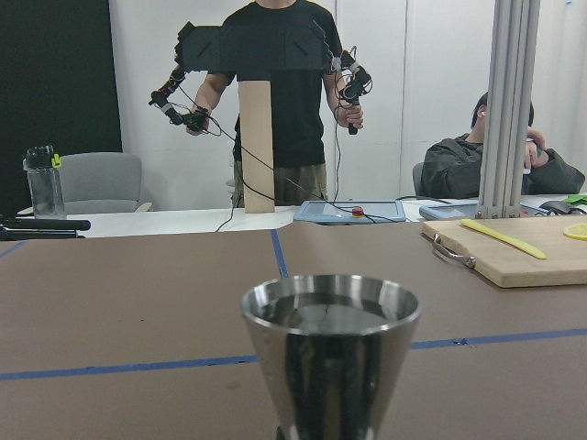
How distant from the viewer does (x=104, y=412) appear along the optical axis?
0.281m

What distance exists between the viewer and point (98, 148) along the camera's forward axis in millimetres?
2338

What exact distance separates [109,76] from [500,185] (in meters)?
2.177

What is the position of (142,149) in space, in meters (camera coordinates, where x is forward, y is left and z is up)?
(2.507, 0.890, 0.426)

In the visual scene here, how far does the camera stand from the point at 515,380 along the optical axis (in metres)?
0.304

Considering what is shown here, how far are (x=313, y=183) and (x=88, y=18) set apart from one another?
1.536 meters

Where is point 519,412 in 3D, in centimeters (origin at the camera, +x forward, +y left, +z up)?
(27.1, -14.4, -12.2)

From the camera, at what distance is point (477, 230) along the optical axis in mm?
616

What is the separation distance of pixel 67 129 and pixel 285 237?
2.082 m

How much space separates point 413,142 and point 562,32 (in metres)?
1.001

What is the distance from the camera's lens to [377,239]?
65.5cm

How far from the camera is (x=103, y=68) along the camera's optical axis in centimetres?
226.8

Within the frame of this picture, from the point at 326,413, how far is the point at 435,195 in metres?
1.409

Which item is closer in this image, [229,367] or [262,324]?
[262,324]

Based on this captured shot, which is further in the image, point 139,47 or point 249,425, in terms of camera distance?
point 139,47

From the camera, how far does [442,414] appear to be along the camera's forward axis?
272 mm

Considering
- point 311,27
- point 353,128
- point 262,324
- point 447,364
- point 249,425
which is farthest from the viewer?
point 353,128

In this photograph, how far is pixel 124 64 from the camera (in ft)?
7.827

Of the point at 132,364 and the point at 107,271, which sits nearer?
the point at 132,364

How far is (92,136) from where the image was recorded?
91.33 inches

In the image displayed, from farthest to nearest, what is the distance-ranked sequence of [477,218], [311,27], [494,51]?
[311,27] > [477,218] > [494,51]

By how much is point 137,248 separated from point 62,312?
21.1 centimetres

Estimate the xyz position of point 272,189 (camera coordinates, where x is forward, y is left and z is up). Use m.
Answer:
(1.328, 0.066, 0.103)
